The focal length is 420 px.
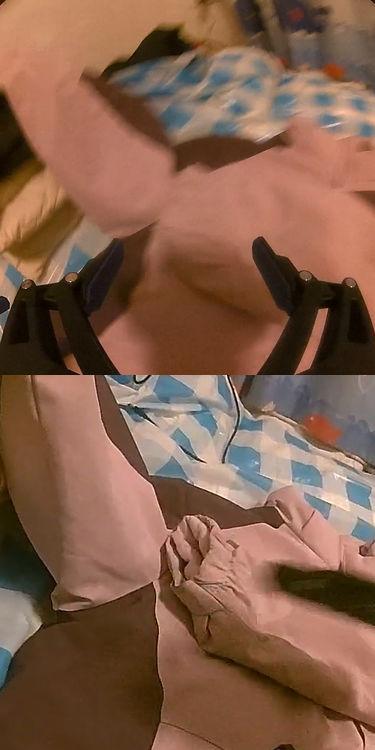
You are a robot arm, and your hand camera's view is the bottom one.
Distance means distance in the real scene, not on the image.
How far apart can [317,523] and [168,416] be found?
9.61 inches

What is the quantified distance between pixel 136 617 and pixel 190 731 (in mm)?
91

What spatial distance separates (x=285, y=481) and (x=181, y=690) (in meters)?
0.456

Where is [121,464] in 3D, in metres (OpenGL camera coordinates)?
(-0.052, 0.083, -0.342)

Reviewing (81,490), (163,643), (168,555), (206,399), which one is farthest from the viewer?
(206,399)

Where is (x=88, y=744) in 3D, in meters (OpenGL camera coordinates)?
(-0.051, -0.097, -0.203)

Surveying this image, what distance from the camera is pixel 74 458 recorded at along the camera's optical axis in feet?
0.745

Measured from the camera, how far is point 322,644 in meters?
0.321

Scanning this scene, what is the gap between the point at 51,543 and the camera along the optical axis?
253mm

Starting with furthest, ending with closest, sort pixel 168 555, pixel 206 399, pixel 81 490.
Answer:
1. pixel 206 399
2. pixel 168 555
3. pixel 81 490

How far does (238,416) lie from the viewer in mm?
729

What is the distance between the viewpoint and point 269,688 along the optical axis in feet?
0.968

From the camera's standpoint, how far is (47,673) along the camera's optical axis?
230mm

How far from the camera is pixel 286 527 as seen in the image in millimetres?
484

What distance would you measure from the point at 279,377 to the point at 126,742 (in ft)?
3.012

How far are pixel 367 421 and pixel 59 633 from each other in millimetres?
973

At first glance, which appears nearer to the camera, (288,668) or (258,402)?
(288,668)

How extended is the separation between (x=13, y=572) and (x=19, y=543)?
3.3 cm

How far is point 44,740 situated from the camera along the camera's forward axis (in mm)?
193

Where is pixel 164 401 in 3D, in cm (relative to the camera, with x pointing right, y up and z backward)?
(-2.4, 22.7, -56.0)

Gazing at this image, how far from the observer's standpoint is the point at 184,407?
0.593m

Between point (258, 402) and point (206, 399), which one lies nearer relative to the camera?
point (206, 399)

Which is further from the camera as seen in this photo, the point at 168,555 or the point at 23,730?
the point at 168,555
